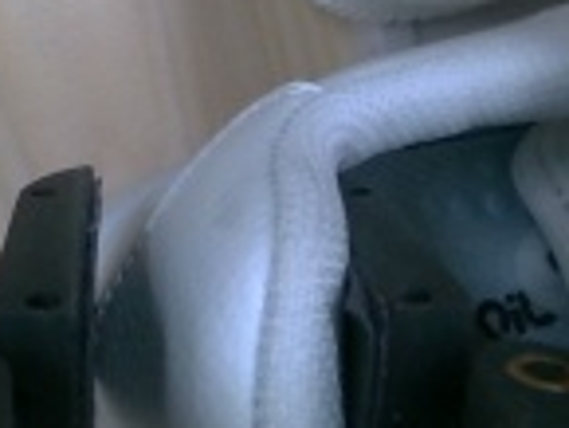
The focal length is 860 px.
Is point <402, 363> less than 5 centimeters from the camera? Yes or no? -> no
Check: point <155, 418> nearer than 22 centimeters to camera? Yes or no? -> yes
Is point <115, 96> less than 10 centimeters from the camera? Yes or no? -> no
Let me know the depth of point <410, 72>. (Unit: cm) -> 11.0
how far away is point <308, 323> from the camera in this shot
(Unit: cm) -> 8.3
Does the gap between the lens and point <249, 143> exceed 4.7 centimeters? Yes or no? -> yes
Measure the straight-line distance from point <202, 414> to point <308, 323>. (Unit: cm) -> 1.4
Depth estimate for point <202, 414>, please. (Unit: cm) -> 8.5
